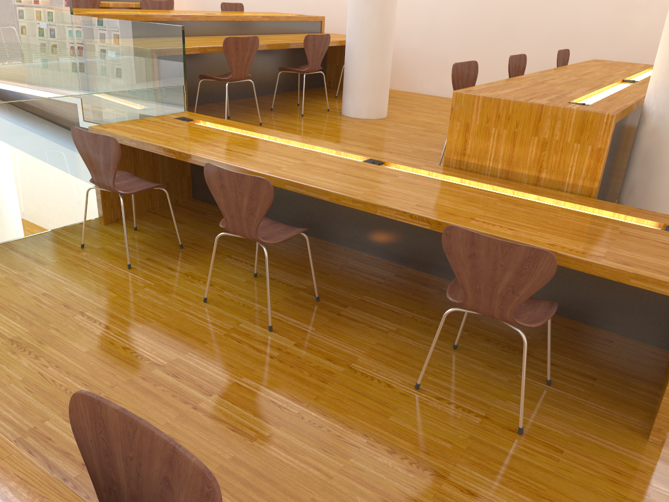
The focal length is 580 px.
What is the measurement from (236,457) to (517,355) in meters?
1.30

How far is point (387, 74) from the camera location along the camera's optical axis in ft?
17.1

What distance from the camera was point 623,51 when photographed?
5.58m

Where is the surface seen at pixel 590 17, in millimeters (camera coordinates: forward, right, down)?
(5646, 2499, -2270)

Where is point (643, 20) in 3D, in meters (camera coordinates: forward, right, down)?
(5.41, 2.88, -2.15)

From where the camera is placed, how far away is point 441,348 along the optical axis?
2527 millimetres

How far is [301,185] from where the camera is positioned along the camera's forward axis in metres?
2.60

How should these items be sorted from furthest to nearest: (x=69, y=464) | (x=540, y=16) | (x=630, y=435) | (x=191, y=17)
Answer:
(x=540, y=16) > (x=191, y=17) > (x=630, y=435) > (x=69, y=464)

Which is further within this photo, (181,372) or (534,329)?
(534,329)

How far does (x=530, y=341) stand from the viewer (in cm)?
262

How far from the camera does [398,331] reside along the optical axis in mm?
2641

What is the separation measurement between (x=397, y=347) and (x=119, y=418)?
1636 millimetres

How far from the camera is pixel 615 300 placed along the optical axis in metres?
2.68

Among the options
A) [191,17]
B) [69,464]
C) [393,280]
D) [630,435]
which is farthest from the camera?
[191,17]

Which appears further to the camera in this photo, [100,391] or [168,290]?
[168,290]

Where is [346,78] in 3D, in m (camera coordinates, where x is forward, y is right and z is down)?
(5.24, 0.11, -1.56)

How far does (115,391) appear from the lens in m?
2.14

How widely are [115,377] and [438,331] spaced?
1238mm

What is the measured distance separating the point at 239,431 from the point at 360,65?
3.88 meters

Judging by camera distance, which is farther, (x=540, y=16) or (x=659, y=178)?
(x=540, y=16)

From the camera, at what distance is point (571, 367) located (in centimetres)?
245

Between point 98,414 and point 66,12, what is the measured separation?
13.4 feet

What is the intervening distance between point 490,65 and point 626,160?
339cm
